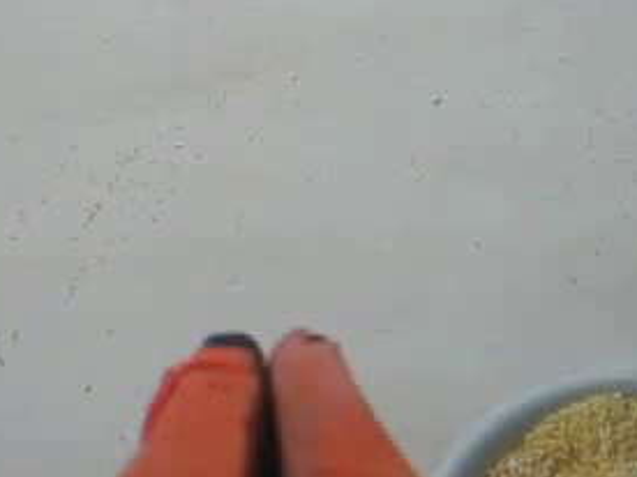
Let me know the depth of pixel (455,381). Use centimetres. 35.7
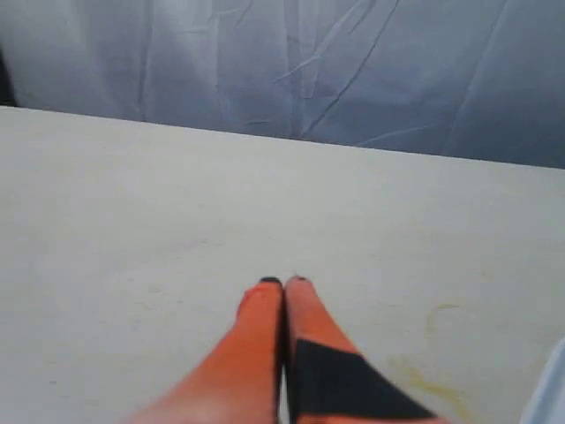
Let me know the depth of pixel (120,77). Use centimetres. 67.2
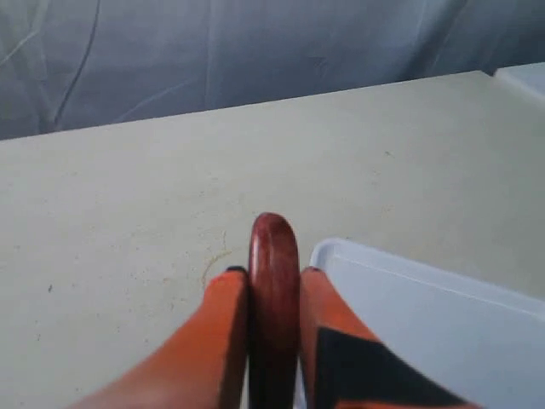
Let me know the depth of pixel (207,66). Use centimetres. 71.2
